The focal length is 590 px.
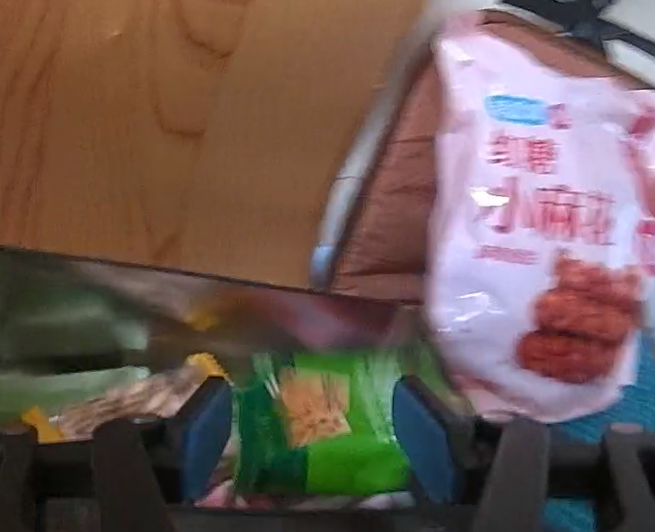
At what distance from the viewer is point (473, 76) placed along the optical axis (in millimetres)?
307

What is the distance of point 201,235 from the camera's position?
1.185ft

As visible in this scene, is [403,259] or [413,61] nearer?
[413,61]

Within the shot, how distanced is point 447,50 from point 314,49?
7.5 cm

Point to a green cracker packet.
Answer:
[319,424]

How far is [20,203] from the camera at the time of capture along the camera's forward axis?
0.29m

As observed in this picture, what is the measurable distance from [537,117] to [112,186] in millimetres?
243

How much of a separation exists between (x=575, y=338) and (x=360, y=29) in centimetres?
21.8

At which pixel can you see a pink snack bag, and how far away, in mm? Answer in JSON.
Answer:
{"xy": [545, 232], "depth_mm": 317}

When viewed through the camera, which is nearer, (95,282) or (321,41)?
(95,282)

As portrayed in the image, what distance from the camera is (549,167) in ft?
1.03

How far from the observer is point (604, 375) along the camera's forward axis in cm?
35.6

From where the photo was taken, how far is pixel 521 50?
0.32 metres

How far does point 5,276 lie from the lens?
0.738 ft

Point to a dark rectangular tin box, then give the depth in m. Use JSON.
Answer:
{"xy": [9, 343], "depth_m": 0.242}

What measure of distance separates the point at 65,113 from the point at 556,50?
0.954ft

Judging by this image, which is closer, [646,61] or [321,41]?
[321,41]

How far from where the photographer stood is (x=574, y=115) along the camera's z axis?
318 millimetres

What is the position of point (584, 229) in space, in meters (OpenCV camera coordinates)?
(0.151, -0.021, 0.321)

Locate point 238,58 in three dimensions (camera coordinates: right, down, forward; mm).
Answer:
(-45, -105, 283)
